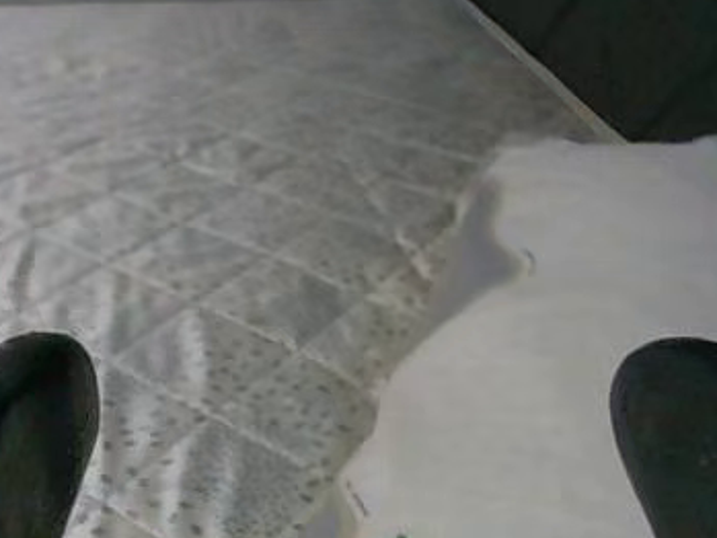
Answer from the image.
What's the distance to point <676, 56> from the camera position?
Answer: 848 mm
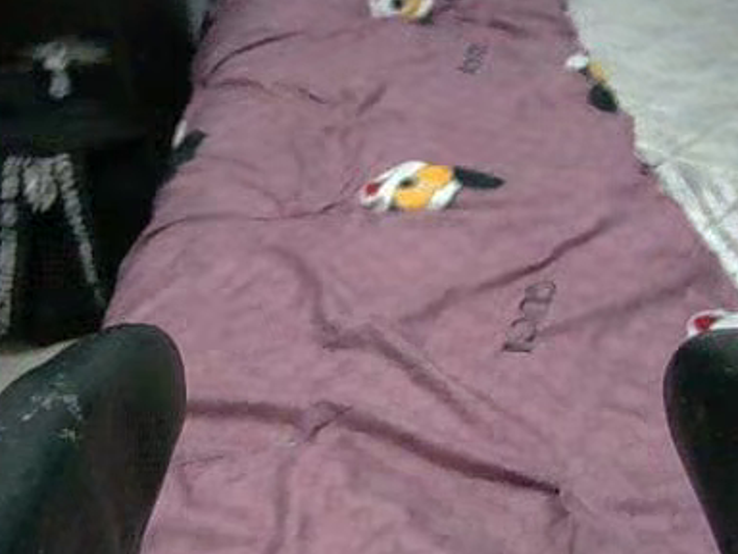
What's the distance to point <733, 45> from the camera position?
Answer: 1011 mm
